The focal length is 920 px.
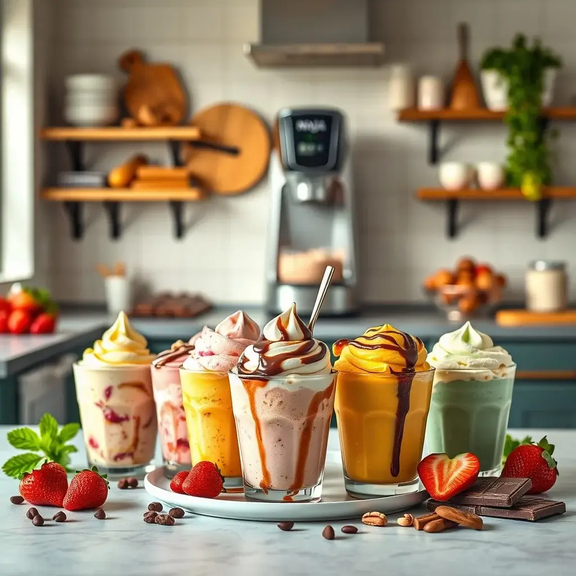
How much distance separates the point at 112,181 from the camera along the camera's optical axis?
10.8ft

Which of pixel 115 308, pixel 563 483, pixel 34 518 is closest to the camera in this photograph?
pixel 34 518

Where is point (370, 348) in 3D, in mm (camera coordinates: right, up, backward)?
(80, -59, -894)

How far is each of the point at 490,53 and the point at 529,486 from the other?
8.65 ft

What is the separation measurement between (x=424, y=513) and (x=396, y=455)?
0.21ft

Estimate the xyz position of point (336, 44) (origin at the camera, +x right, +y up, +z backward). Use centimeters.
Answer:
(16, 82, -310)

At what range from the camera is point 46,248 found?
11.6ft

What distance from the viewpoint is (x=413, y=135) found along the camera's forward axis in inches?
136

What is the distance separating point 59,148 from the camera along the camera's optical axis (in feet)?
11.7

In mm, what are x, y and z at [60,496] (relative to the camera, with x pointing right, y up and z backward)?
(-230, -211, -932)

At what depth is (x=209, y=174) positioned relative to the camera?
11.5 feet

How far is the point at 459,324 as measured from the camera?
2.91 meters

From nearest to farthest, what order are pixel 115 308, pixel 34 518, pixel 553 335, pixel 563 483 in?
pixel 34 518, pixel 563 483, pixel 553 335, pixel 115 308

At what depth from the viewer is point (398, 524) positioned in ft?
2.84

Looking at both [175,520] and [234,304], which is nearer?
[175,520]

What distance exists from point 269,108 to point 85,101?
68cm

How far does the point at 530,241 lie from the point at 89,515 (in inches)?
111

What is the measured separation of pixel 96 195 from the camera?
330 centimetres

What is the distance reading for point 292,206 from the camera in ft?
10.3

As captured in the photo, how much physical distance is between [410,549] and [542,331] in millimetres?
2118

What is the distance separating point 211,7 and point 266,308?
1.20 m
